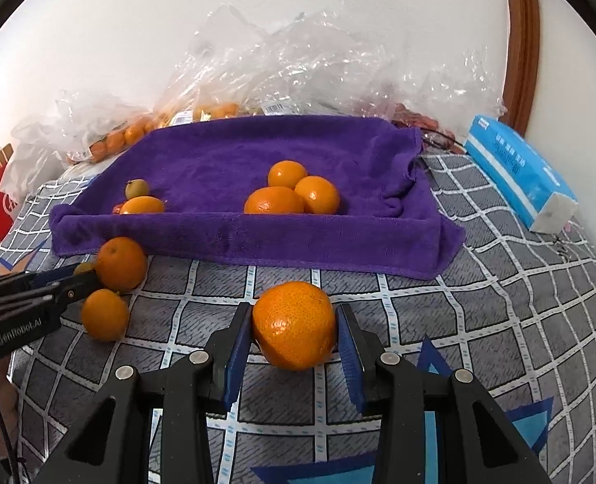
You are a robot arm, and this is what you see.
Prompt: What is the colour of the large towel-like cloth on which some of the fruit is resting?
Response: Purple

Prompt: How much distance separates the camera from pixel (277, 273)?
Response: 16.4 cm from the camera.

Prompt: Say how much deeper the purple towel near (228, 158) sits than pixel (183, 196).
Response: The purple towel near (228, 158) is 5.1 cm farther back.

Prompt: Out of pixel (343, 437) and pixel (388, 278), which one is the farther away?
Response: Pixel (388, 278) is further away.

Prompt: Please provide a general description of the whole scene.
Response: Several orange fruits are arranged on and around a purple cloth on a surface covered with a grey, grid-patterned fabric. A black gripper in the foreground has its jaws on either side of one fruit, and part of another gripper is visible at the left. Clear plastic bags, some containing more fruit, lie at the back, and a blue and white package is at the right.

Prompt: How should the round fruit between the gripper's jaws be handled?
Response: It should be held gently but securely so that it is neither bruised nor dropped.

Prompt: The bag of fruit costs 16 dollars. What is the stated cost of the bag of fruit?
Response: 16 dollars

